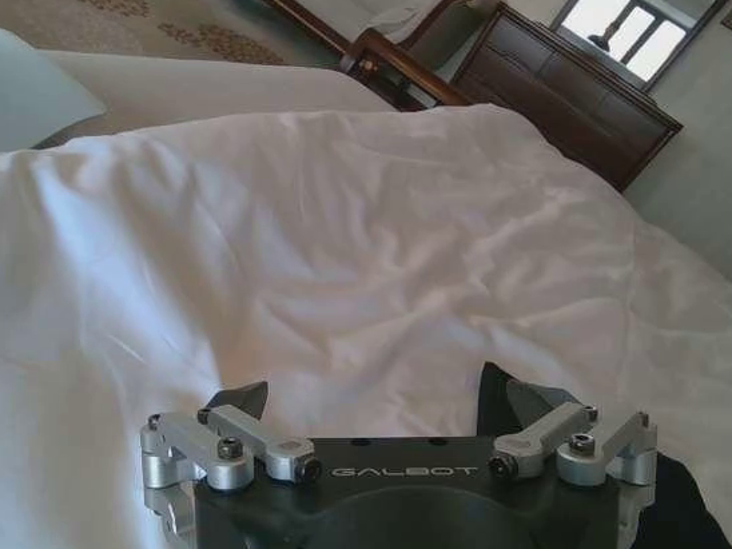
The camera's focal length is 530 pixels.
Find out if pixel x=532, y=198 is farther than 2 meters from the camera No
I'm wondering how far pixel x=667, y=72 is from pixel x=242, y=75. In m, please. About 2.790 meters
Compute the depth of pixel x=299, y=302 in camera coordinates. In m, please. About 0.383 meters
Report the depth value at pixel x=242, y=75. In m, please. About 1.165 meters
